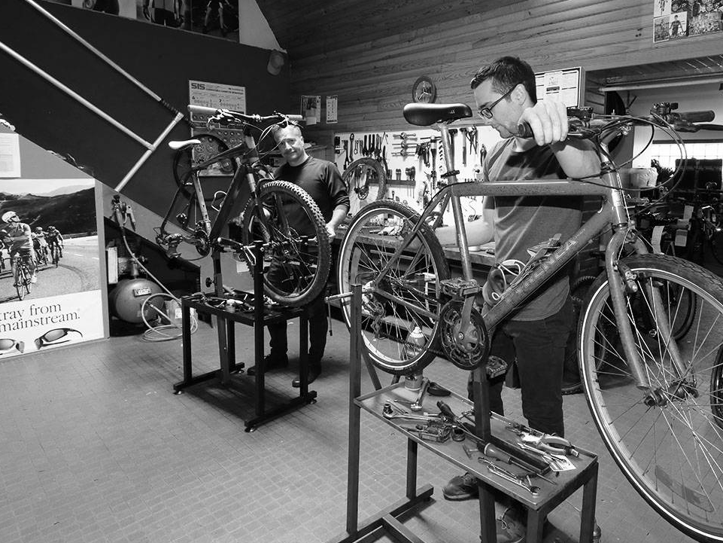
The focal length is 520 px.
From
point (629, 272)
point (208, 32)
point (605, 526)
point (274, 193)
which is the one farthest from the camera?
point (208, 32)

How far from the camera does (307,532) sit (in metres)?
2.01

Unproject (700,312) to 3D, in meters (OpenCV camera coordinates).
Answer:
(1.09, 0.13, 1.62)

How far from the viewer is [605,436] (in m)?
1.46

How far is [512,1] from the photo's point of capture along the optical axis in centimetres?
366

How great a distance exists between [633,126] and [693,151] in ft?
33.3

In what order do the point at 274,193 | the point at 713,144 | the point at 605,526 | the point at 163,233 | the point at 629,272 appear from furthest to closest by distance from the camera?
the point at 713,144 > the point at 163,233 > the point at 274,193 > the point at 605,526 > the point at 629,272

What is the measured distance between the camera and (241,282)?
571 cm

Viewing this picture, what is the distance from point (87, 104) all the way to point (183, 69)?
3.27ft

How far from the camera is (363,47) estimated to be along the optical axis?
196 inches

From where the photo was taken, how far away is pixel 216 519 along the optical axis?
2.11 m

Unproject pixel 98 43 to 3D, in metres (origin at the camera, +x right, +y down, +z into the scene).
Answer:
(-2.34, -2.04, 4.82)

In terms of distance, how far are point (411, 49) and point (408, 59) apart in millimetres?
83

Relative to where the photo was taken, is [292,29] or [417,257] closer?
[417,257]

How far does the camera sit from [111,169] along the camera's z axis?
505 centimetres

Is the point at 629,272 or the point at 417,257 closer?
the point at 629,272

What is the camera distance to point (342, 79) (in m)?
5.32

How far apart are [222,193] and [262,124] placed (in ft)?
2.53

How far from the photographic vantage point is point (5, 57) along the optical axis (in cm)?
439

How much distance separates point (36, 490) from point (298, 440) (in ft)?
3.74

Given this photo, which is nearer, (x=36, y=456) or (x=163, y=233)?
(x=36, y=456)

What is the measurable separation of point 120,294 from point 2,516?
247cm

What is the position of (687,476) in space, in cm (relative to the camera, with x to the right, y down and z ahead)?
(148, 93, 230)
